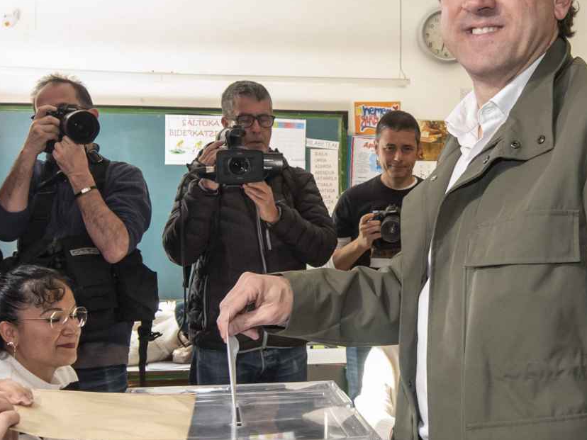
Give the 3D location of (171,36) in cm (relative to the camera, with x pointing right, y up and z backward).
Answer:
(-75, 112, -478)

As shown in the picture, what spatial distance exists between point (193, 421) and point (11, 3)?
418 cm

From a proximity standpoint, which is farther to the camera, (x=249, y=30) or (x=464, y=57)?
(x=249, y=30)

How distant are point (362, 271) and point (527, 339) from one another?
1.24ft

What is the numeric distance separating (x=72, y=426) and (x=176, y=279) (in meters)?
4.00

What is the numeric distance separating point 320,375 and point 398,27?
2.26 metres

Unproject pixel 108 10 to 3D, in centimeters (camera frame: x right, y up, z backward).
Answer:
(-111, 125, -467)

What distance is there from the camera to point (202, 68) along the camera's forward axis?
4.83 meters

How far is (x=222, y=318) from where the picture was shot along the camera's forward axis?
1051 mm

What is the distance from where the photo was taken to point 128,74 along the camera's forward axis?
4.66m

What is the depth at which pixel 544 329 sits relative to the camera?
3.20 feet

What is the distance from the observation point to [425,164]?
5.21m

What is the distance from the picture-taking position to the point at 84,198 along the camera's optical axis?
2177mm

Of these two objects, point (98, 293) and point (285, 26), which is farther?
point (285, 26)

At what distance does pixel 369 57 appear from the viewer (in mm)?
5069

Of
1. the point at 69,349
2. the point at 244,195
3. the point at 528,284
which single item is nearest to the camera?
the point at 528,284

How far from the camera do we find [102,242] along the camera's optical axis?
7.18 ft

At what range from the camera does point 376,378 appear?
260 cm

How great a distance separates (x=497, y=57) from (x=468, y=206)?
0.22 metres

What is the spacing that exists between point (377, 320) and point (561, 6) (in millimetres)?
542

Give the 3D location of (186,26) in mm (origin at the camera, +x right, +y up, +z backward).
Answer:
(-660, 1180, -4794)

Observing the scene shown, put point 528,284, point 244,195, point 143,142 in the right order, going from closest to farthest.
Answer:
point 528,284, point 244,195, point 143,142

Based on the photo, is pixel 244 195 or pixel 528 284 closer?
pixel 528 284
